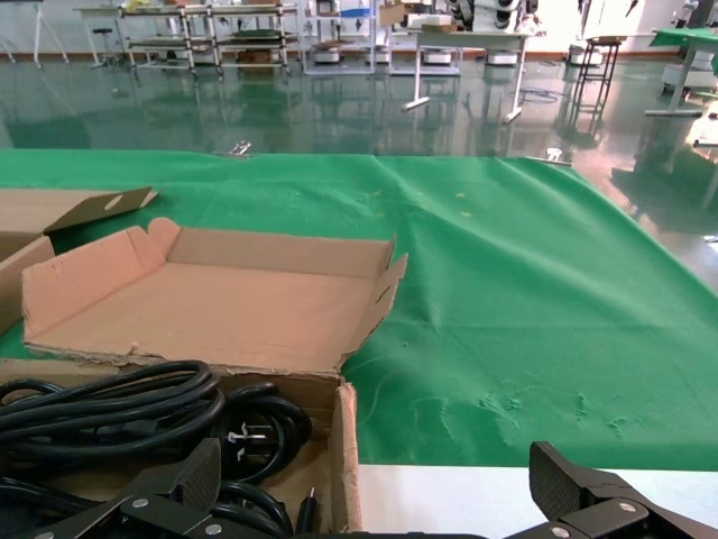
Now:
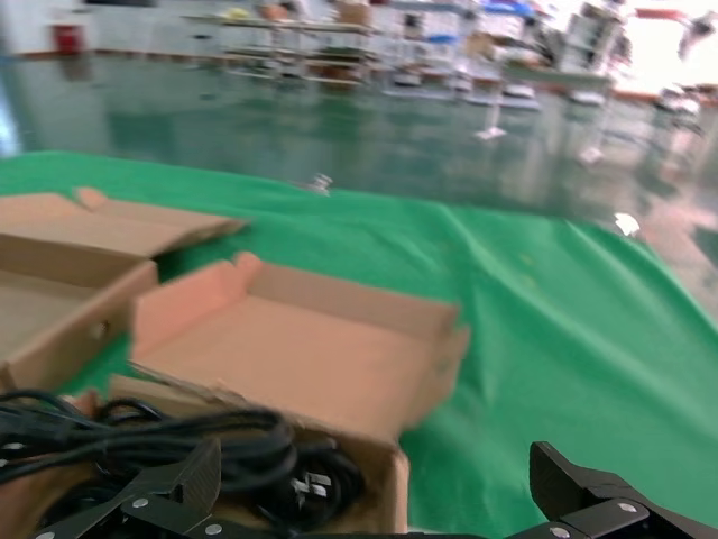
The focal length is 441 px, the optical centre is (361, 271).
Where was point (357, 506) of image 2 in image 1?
[305, 452]
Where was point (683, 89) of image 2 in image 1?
[587, 43]
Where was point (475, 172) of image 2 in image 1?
[405, 141]
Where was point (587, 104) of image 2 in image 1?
[503, 66]
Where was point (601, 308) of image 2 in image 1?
[538, 227]
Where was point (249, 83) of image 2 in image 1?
[162, 76]
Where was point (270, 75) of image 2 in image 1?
[184, 66]
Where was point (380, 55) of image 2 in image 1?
[296, 35]
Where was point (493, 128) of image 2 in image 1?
[416, 96]
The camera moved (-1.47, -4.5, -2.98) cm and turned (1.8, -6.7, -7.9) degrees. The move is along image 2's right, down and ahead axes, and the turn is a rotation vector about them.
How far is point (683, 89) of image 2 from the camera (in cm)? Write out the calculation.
In image 1: (587, 43)
Lens distortion: small
Corrected for the turn = (587, 43) rotated by (-1.8, 6.7, 7.9) degrees = (683, 83)
Parallax in y = 83 - 89 = -6 px, too small to triangulate
Depth by eye ~ 339.1 cm
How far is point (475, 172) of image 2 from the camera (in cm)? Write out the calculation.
In image 1: (405, 141)
Lens distortion: small
Corrected for the turn = (405, 141) rotated by (-1.8, 6.7, 7.9) degrees = (474, 164)
Parallax in y = 164 - 172 = -8 px, too small to triangulate
Depth by eye ~ 296.8 cm
